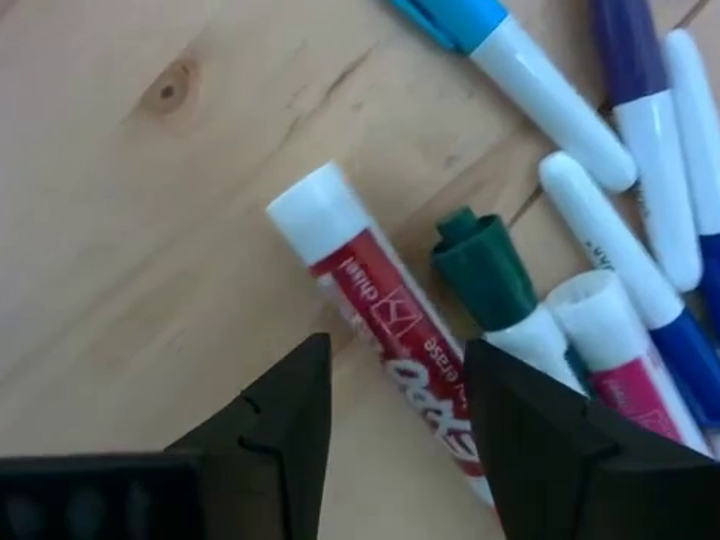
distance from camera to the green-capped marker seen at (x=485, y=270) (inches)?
4.0 inches
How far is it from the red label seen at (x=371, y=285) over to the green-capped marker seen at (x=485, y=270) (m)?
0.025 meters
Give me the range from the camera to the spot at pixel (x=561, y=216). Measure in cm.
11.7 centimeters
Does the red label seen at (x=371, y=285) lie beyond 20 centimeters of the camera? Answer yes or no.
no
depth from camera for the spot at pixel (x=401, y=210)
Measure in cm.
11.3 centimeters
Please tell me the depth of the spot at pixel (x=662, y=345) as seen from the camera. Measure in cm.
11.6 centimeters
